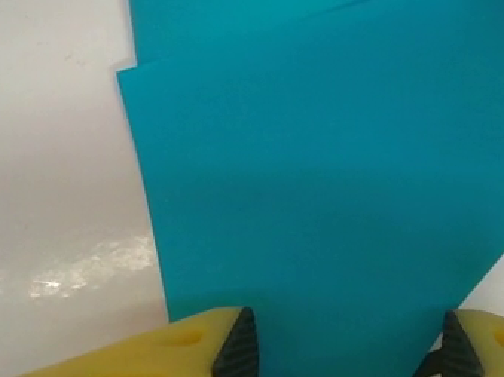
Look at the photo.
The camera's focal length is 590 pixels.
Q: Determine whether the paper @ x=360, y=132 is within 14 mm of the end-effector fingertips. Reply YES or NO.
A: NO
